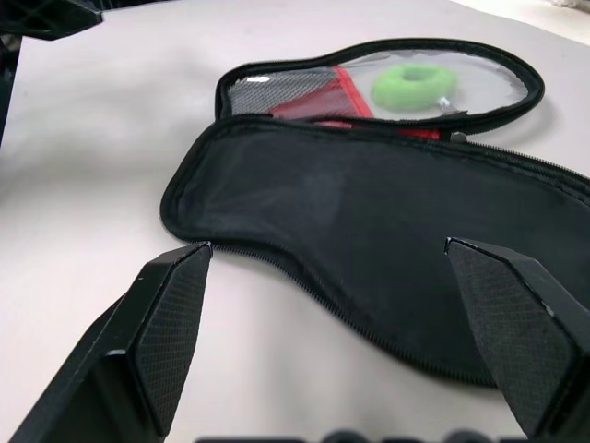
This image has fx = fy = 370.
How far into the scene is the spot at (233, 262), counting from the camera, in centimeters? Format: JSON

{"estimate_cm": 20.9}

How far does the camera sit from the spot at (255, 115), in centimeters? Format: JSON

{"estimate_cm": 27.7}

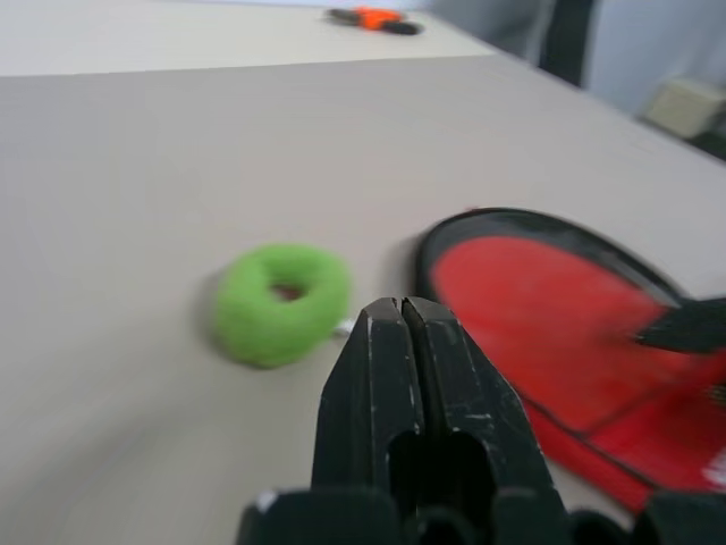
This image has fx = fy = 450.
How far into the scene is the spot at (610, 418), counting from the camera, in centimeters? Format: JSON

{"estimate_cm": 19.9}

How far does the camera sit from the spot at (650, 290), in centimeters? Format: JSON

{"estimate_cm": 29.2}

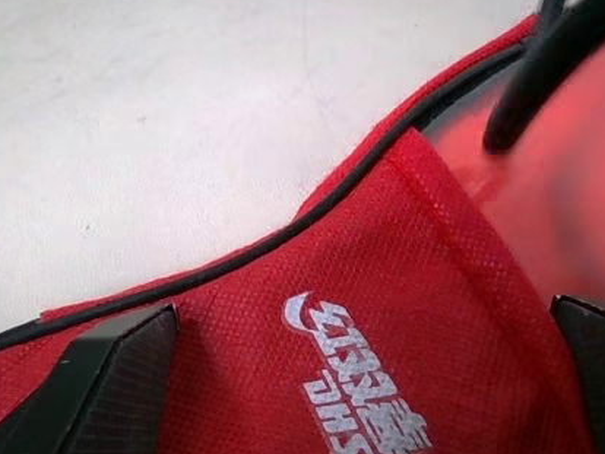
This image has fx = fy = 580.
How far into the scene is the spot at (184, 62), counting from the camera, in centimeters? Format: JSON

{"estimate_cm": 16.9}

How far does the camera sit from the spot at (243, 317), in centimeters? Format: JSON

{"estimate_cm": 10.4}

